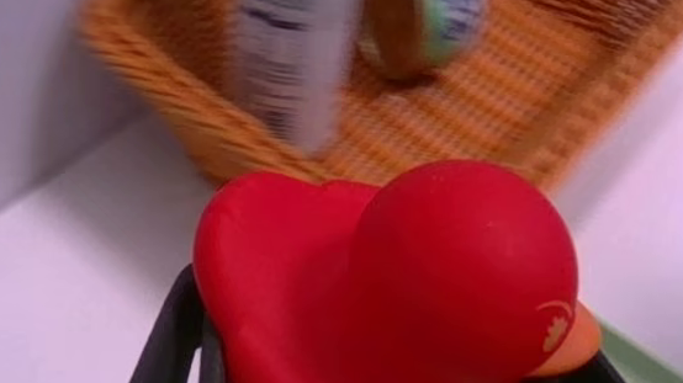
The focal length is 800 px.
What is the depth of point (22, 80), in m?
0.34
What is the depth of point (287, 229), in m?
0.11
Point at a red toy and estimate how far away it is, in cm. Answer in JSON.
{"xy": [386, 291], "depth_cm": 9.1}
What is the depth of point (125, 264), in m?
0.36
